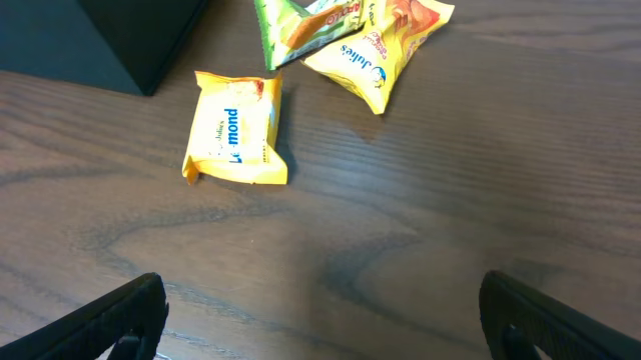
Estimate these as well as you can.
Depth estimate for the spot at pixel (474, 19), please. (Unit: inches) Approximately 10.8 inches.
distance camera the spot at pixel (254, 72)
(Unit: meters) It's 0.245 meters away.
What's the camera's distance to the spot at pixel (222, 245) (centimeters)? 18.4 centimeters or so.
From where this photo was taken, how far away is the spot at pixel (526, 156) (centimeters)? Depth: 21.3 centimeters.
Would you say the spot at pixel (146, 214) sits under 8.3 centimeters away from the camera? no
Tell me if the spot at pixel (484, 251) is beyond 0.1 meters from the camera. yes
